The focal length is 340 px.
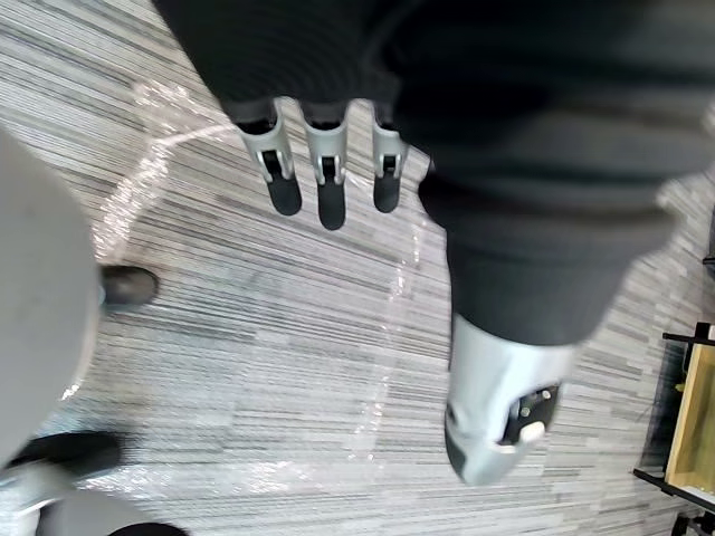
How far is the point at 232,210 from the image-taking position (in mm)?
545

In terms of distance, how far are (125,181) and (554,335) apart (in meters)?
0.575

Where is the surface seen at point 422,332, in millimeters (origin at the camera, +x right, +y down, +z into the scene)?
(122, 124, 748)

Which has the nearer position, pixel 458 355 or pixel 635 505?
pixel 458 355

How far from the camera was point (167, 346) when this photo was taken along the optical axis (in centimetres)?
51.9

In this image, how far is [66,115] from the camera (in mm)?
438

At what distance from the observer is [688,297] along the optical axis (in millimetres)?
1459

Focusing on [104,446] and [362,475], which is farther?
[362,475]

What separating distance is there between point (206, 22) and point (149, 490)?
662 millimetres

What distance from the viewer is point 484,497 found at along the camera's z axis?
2.922ft

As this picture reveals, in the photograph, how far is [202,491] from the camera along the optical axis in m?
0.553

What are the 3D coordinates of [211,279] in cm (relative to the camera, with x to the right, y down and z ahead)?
(-25.0, 0.6, 54.0)

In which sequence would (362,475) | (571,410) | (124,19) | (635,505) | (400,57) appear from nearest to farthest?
(400,57), (124,19), (362,475), (571,410), (635,505)

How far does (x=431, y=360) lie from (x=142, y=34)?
0.762 meters

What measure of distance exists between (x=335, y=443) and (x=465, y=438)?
2.159 feet

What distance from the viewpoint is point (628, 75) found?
4.7cm

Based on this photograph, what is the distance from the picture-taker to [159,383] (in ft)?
1.696

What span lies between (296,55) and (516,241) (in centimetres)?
5.6

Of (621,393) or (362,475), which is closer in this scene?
(362,475)

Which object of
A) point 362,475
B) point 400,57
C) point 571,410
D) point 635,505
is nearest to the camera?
point 400,57

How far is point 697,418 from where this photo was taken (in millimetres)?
1178

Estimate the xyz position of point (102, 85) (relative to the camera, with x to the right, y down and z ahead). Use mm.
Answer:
(-358, -257, 454)

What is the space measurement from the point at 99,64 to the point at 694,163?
2.070 ft
